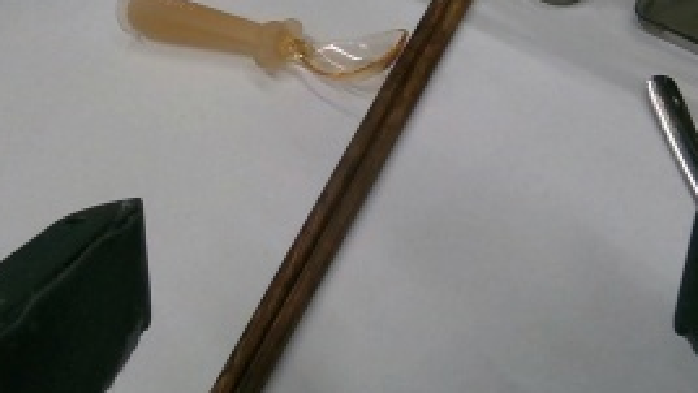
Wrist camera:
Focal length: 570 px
Of pixel (438, 238) and pixel (621, 66), which lies nearer to the camera?
(A) pixel (621, 66)
(B) pixel (438, 238)
B

How far away from the viewer does pixel (69, 326) sit?
(A) 117 millimeters
(B) 66 millimeters
B

closer to camera: pixel (605, 14) or pixel (347, 331)?
(A) pixel (347, 331)
(B) pixel (605, 14)
A

